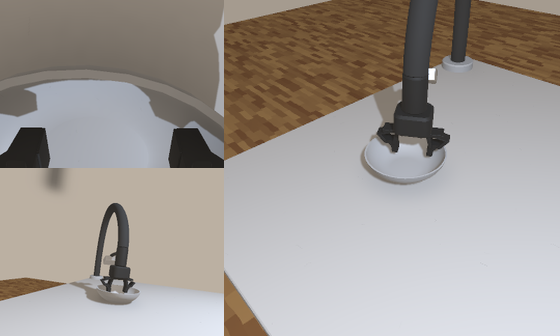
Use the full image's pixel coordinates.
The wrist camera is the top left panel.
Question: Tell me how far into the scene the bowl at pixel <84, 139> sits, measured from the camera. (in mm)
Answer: The bowl at pixel <84, 139> sits about 152 millimeters away.

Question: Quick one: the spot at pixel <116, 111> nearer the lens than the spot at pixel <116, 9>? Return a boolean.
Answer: false

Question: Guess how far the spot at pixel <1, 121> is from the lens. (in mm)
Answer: 136 millimeters from the camera.

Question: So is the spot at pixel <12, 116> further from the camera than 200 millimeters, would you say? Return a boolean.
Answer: false

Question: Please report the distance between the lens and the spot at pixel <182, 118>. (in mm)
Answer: Close to 131 millimeters.

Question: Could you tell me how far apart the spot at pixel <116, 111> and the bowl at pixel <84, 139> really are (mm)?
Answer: The distance is about 25 millimeters.

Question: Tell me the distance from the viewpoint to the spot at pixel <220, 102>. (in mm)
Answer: That's 143 millimeters.

